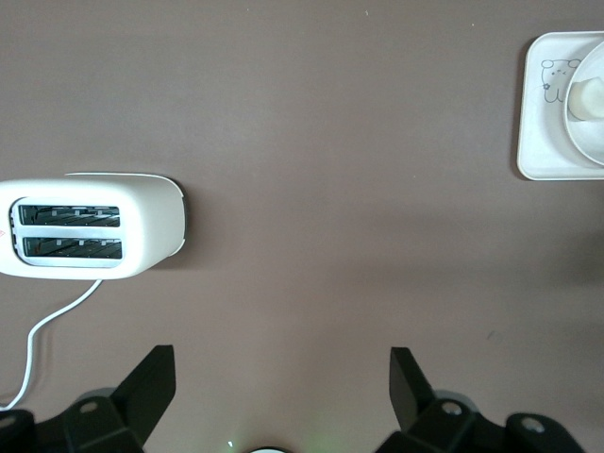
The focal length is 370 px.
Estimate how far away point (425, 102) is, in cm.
57.6
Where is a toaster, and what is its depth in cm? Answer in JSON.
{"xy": [95, 226], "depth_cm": 46.6}
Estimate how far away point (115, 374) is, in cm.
66.0
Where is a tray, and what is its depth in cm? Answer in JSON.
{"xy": [538, 124], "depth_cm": 57.9}
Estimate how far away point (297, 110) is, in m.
0.579
